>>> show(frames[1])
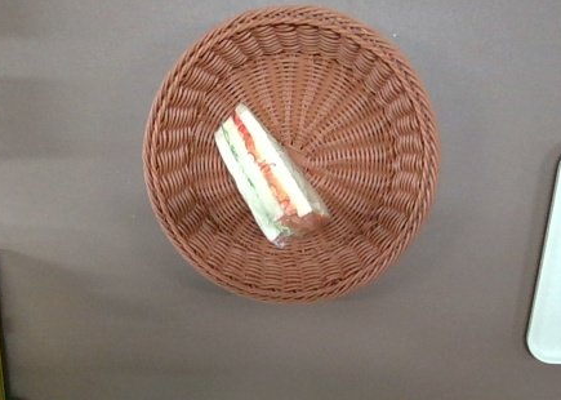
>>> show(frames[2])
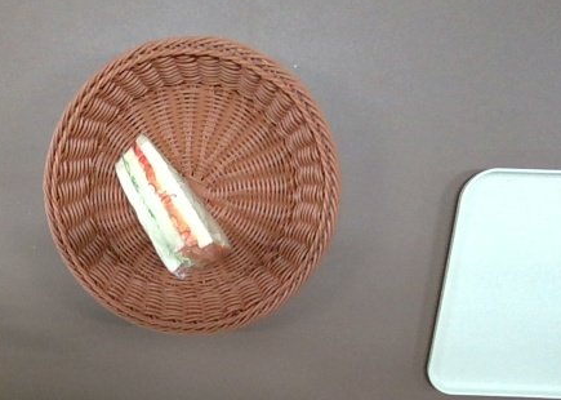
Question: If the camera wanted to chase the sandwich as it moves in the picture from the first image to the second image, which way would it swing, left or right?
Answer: left

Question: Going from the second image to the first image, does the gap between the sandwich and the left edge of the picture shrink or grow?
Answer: grow

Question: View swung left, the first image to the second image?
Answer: no

